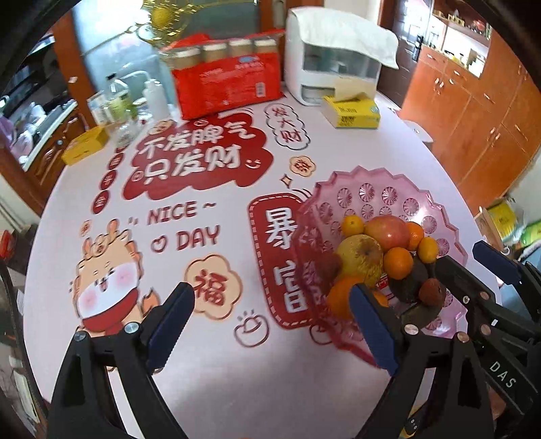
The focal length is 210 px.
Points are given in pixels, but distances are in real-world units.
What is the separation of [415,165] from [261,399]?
1.832ft

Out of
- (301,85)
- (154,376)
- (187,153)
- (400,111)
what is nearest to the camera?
(154,376)

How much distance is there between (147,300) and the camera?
254mm

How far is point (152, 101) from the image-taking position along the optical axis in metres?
0.45

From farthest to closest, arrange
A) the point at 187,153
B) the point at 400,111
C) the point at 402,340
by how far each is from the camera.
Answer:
the point at 400,111, the point at 187,153, the point at 402,340

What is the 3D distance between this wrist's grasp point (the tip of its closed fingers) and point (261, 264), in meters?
0.16

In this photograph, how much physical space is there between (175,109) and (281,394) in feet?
2.40

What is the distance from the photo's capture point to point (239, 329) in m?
0.24

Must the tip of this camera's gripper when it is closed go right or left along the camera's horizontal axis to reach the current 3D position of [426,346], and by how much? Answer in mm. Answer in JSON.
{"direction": "right", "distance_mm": 61}

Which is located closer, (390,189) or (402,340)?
(402,340)

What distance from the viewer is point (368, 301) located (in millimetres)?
90

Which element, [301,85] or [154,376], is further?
[301,85]

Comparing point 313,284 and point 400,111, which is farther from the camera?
point 400,111

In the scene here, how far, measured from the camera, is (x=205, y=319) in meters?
0.25

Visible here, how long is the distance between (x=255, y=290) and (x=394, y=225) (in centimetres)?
20.6

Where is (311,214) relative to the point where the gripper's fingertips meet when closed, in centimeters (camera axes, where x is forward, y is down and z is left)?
(12.3, -5.3, -5.3)

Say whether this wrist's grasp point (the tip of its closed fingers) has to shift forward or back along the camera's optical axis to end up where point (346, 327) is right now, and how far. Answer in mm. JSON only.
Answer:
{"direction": "forward", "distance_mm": 63}

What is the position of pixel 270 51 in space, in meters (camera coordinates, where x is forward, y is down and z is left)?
(0.395, -0.464, -0.004)

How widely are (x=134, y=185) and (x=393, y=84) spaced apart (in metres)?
3.23

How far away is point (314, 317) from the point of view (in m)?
0.18

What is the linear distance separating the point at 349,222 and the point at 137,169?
0.44 meters

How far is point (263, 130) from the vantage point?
44.2cm

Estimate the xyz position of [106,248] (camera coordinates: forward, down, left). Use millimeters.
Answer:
(292, 35, 295)

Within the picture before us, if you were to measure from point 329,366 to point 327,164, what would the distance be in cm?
34.9

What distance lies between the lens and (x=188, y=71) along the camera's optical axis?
35.8cm

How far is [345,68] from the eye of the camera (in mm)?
405

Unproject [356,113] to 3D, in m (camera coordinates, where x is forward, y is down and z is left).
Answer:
(0.416, -0.279, -0.210)
